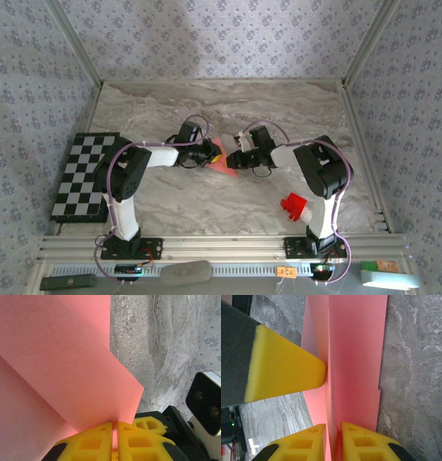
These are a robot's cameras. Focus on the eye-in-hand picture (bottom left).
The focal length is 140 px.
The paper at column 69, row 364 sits 5.3 centimeters from the gripper's fingertips.
